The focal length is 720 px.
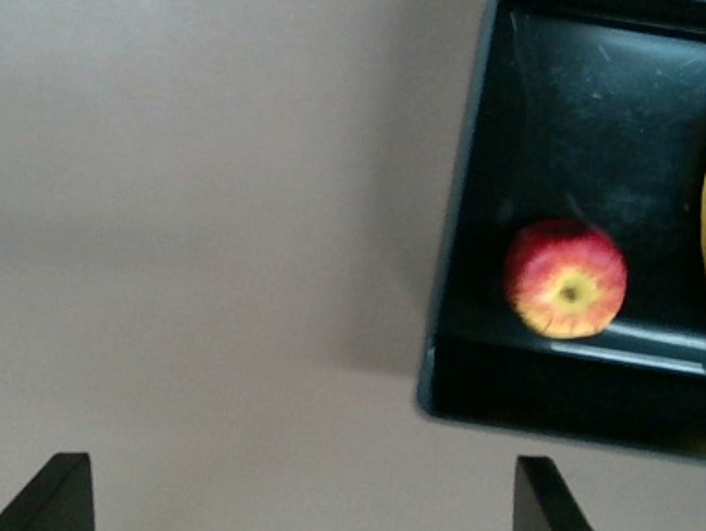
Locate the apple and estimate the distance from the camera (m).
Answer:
(564, 278), 0.410 m

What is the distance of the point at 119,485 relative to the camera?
0.557 m

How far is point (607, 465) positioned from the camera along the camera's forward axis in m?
0.526

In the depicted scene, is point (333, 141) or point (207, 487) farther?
point (207, 487)

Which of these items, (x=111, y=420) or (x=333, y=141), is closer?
(x=333, y=141)

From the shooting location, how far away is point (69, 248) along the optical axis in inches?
19.54

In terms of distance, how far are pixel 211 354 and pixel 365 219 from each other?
14.9cm

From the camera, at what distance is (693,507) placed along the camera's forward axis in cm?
53.2

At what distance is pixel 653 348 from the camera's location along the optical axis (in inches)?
19.39

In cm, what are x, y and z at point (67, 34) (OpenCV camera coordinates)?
(-18.3, -14.8, 44.8)

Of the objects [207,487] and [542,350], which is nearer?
[542,350]

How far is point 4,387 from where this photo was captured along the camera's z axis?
0.536 meters

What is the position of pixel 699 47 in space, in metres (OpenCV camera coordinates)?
(0.211, -0.133, 0.427)

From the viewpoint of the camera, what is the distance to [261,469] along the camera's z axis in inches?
21.39

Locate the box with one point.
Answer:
[464,195]

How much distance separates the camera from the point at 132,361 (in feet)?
1.711

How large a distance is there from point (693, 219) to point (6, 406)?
50.6 centimetres

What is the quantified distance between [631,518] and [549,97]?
0.318m

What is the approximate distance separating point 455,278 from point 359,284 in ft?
0.213
